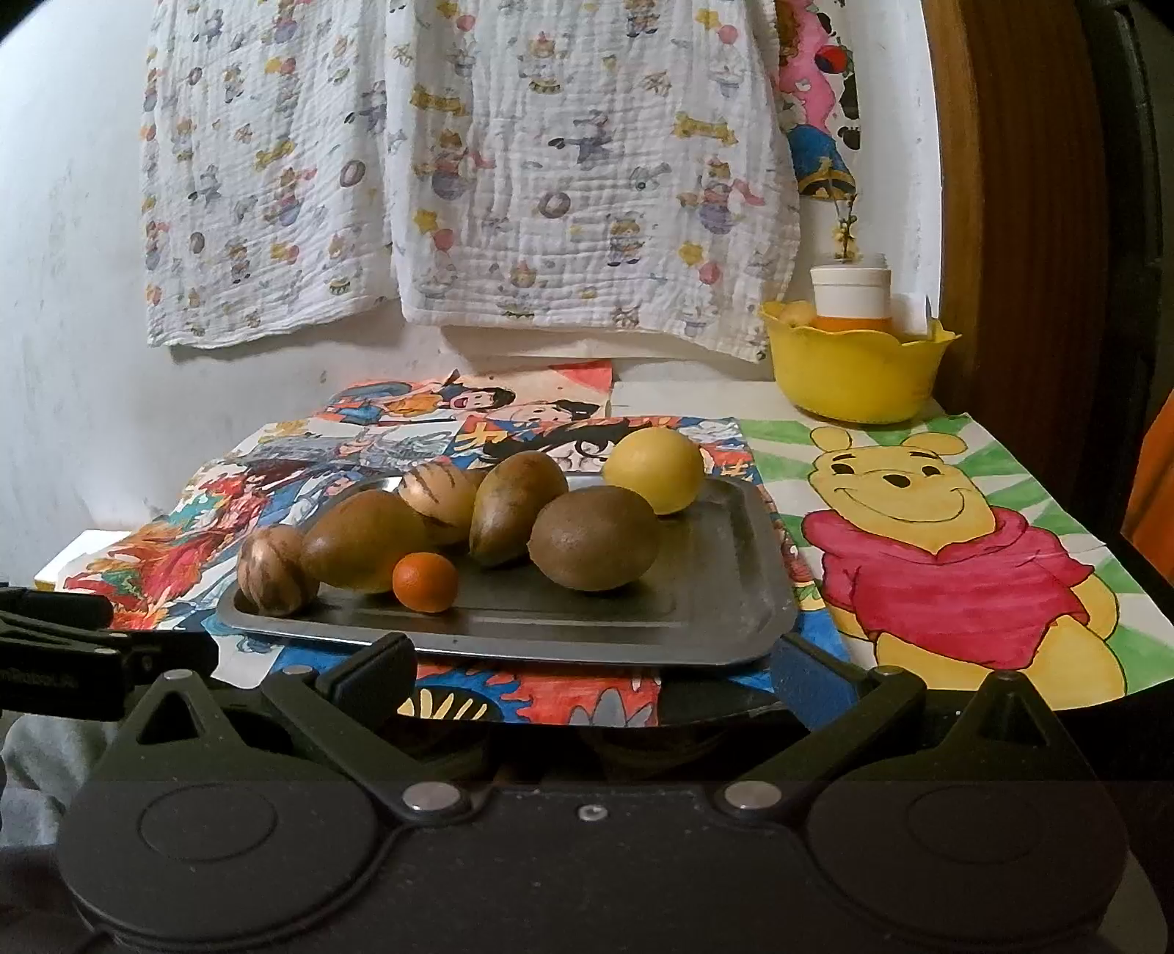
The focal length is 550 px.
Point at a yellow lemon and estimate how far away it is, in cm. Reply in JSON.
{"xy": [654, 461], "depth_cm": 32.7}
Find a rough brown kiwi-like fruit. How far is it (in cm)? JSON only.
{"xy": [596, 538], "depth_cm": 25.7}
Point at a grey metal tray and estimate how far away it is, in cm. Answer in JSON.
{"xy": [715, 601], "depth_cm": 26.1}
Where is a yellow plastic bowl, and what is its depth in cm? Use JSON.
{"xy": [841, 376], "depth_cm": 44.5}
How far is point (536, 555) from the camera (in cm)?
27.2
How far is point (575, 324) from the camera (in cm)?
60.9
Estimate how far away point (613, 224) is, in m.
0.555
